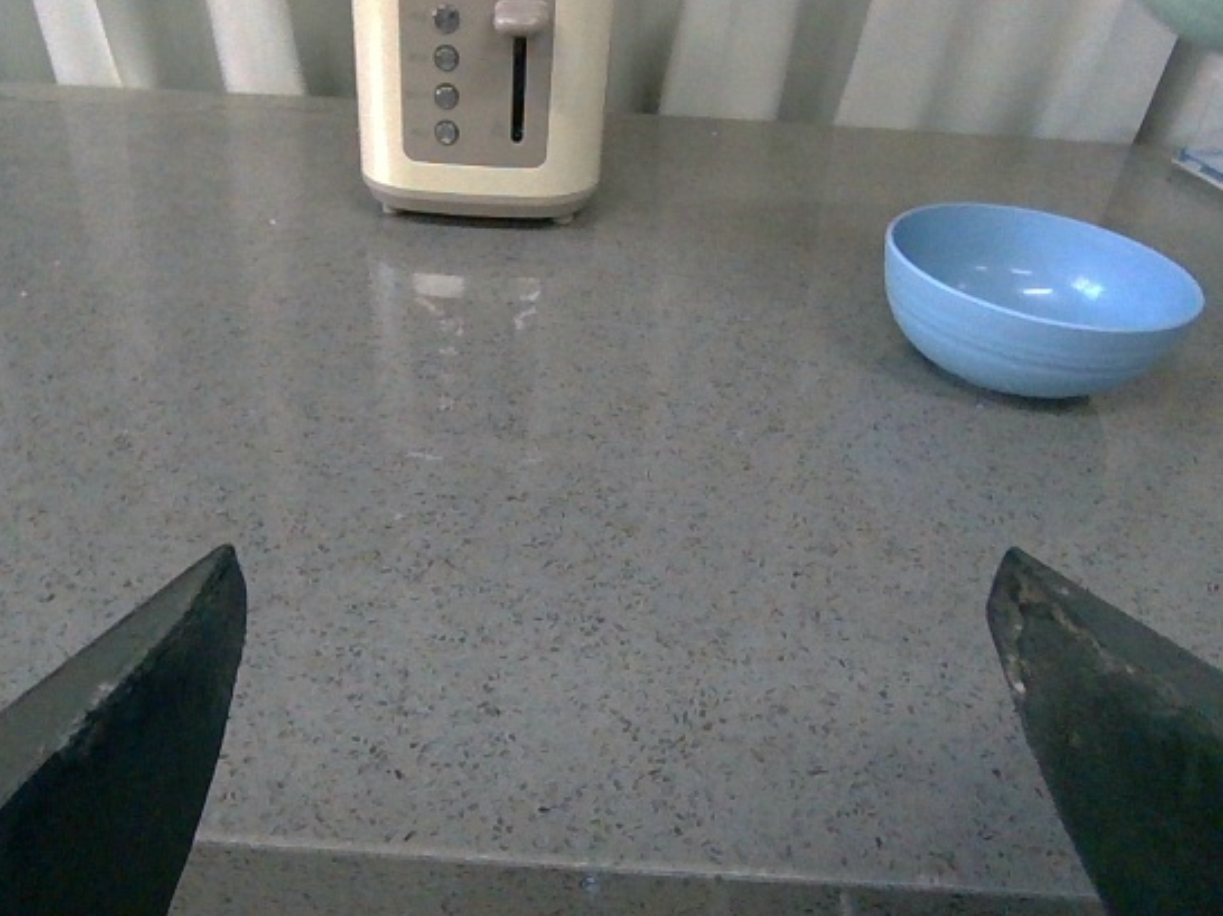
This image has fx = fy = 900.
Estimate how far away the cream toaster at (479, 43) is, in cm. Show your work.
Real span: about 14.1 cm
Opposite edges: (354, 37), (607, 50)
Apparent span = sqrt((607 - 354)^2 + (50 - 37)^2) = 253 px
Distance from the camera = focal length * real span / apparent span = 900 * 14.1 / 253 = 50.2 cm
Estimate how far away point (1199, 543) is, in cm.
33.1
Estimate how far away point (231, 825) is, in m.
0.226
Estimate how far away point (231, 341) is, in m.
0.430
